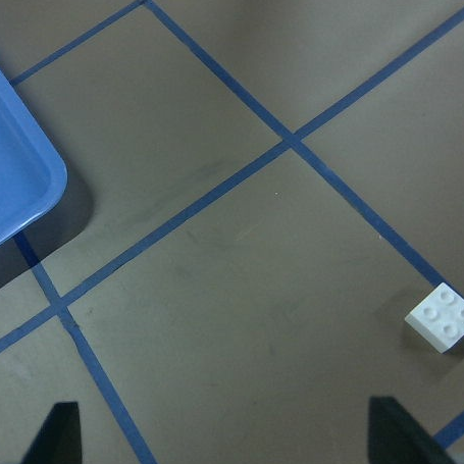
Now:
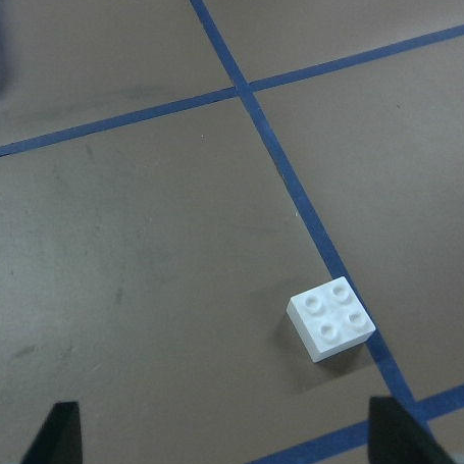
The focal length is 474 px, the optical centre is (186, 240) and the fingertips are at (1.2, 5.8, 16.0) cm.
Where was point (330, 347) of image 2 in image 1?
[454, 341]
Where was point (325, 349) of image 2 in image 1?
[452, 344]
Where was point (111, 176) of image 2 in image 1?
[219, 252]
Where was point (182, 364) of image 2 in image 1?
[344, 387]
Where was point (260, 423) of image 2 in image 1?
[420, 413]
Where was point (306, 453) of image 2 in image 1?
[461, 423]
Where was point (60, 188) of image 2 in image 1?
[182, 275]
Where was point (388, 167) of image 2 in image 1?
[436, 173]
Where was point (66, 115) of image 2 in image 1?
[158, 211]
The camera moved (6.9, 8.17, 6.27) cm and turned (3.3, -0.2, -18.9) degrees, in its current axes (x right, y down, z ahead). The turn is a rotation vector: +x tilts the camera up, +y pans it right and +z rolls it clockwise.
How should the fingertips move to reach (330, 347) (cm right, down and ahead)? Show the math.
Match in image 1: (454, 341)
Lens distortion: small
With the camera's turn undone = (454, 341) rotated by (-3.3, 0.2, 18.9) degrees = (409, 454)
Disparity in y = 454 - 347 = 107 px
Pixels from centre = 454 - 240 = 214 px
Depth = (focal length * move down - pixels from centre * move ahead) / disparity = (474 * 8.17 - 214 * 6.27) / 107 = (3872.58 - 1341.78) / 107 = 2530.8 / 107 = 23.7 cm
Right of the camera = (x - centre x) * depth / focal length = (330 - 186) * 23.7 / 474 = 7.2 cm
Down from the camera = (y - centre y) * depth / focal length = (347 - 240) * 23.7 / 474 = 5.4 cm
From the fingertips = (right, down, depth) - fingertips = (7.2, 5.4, 23.7) - (1.2, 5.8, 16.0) = (6.0, -0.4, 7.7) cm
Would the fingertips close on that exact spot? no
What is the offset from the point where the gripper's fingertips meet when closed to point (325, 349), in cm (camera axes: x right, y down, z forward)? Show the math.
Match in image 1: (452, 344)
Lens distortion: small
With the camera's turn undone = (452, 344) rotated by (-3.3, 0.2, 18.9) degrees = (406, 456)
Disparity in y = 456 - 349 = 107 px
Pixels from centre = 456 - 240 = 216 px
Depth = (focal length * move down - pixels from centre * move ahead) / disparity = (474 * 8.17 - 216 * 6.27) / 107 = (3872.58 - 1354.32) / 107 = 2518.26 / 107 = 23.5 cm
Right of the camera = (x - centre x) * depth / focal length = (325 - 186) * 23.5 / 474 = 6.9 cm
Down from the camera = (y - centre y) * depth / focal length = (349 - 240) * 23.5 / 474 = 5.4 cm
From the fingertips = (right, down, depth) - fingertips = (6.9, 5.4, 23.5) - (1.2, 5.8, 16.0) = (5.7, -0.4, 7.5) cm
Would the fingertips close on that exact spot? no
